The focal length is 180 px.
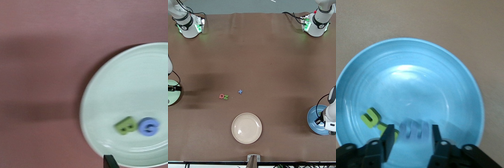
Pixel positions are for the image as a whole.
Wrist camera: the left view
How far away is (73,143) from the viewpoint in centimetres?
30.0

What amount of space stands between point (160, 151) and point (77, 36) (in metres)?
0.227

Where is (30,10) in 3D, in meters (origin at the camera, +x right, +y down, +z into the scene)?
(-0.070, -0.097, 0.235)

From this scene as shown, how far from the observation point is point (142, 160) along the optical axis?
303 millimetres

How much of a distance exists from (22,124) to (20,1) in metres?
0.182

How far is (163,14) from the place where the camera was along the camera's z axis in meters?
0.254

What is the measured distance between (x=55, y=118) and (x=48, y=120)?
0.043 feet

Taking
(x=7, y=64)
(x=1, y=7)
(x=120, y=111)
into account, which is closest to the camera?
(x=1, y=7)

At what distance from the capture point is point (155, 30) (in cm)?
25.9

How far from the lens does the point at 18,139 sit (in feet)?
0.948

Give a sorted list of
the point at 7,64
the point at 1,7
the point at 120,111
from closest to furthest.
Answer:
1. the point at 1,7
2. the point at 7,64
3. the point at 120,111

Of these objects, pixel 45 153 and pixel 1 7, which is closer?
pixel 1 7

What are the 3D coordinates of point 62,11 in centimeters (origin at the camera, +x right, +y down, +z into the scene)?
(-2.9, -9.6, 23.9)

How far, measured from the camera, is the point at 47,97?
0.893ft

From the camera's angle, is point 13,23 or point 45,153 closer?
point 13,23

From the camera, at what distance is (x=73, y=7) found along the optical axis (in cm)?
24.0

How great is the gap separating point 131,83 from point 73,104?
9.1 centimetres

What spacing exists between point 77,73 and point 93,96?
4.1 centimetres

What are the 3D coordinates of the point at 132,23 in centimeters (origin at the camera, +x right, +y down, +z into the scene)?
(6.4, -8.1, 25.3)

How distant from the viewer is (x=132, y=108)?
0.288 m

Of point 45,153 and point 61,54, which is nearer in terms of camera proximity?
point 61,54

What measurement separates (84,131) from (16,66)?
13.9 centimetres

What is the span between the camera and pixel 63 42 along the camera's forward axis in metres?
0.251
